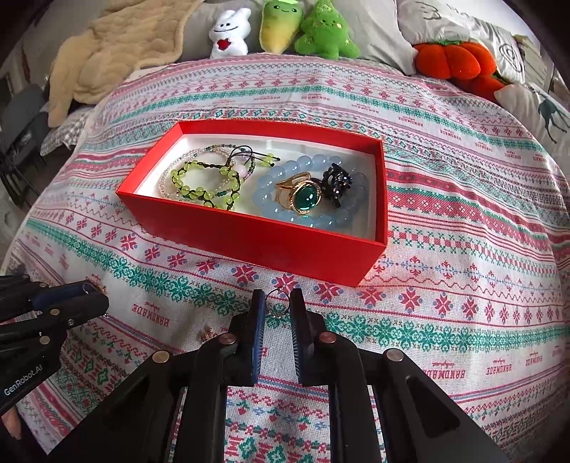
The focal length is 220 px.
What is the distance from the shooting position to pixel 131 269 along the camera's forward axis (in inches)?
6.05

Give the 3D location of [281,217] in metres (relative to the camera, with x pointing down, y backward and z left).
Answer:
(-0.013, -0.125, -0.002)

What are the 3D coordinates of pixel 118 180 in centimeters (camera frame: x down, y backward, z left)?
(-7.0, -19.7, 18.7)

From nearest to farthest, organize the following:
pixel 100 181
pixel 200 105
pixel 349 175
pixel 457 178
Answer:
pixel 349 175 → pixel 457 178 → pixel 100 181 → pixel 200 105

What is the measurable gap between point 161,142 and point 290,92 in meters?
0.21

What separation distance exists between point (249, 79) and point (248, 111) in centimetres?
13.5

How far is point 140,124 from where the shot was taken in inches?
9.97

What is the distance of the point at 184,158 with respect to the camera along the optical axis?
0.17m

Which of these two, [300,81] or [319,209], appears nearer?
[319,209]

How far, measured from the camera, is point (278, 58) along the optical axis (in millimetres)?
310

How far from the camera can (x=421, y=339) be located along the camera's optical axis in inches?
4.31

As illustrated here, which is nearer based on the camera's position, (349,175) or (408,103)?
(349,175)

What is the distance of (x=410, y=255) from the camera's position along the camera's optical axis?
0.481 ft

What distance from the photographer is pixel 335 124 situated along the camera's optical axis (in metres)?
0.22

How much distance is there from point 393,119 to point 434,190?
0.14 m

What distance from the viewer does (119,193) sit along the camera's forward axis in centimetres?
12.6

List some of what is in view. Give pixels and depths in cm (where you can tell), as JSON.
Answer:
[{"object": "open red box", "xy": [257, 234], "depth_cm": 11.6}, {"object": "orange pumpkin plush", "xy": [460, 64]}, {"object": "white plush", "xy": [228, 34]}, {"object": "thin wire hoop earring", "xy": [279, 303]}, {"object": "dark ornament", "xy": [337, 181], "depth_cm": 12.5}, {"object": "green bead bracelet", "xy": [202, 181]}]

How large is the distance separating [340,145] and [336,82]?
215 millimetres
